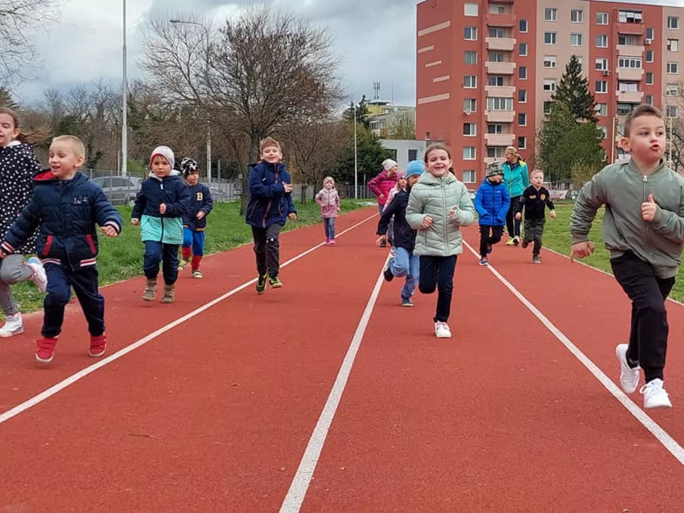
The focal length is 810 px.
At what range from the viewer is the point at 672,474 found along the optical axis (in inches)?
165

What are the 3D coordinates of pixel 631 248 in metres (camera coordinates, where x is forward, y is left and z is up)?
(5.17, -1.87, 0.05)

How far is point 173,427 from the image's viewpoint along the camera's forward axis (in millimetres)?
5024

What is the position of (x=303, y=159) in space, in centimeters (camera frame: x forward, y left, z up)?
(5950, 281, 716)

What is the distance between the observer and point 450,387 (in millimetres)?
6067

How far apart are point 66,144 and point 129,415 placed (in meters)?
2.55

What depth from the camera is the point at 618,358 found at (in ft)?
20.3

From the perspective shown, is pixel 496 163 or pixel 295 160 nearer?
pixel 496 163

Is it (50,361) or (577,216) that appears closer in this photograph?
(577,216)

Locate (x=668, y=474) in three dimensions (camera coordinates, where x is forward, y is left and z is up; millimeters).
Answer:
(4193, -1712, -1145)

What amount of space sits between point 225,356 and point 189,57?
109 feet

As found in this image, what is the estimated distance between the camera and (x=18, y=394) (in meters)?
5.76

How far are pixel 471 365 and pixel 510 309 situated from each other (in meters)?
3.51

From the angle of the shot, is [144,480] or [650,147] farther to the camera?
[650,147]

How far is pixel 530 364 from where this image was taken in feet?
22.7

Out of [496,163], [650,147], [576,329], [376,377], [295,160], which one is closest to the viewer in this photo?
[650,147]

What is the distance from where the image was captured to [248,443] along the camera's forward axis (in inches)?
187

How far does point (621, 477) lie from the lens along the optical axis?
4160mm

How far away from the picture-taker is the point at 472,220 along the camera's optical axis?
7.99 m

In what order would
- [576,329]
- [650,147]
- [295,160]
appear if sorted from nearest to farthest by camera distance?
[650,147] < [576,329] < [295,160]

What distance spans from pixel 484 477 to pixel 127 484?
5.94 feet

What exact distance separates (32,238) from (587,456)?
17.3 ft

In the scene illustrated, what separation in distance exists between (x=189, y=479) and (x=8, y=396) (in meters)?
2.23
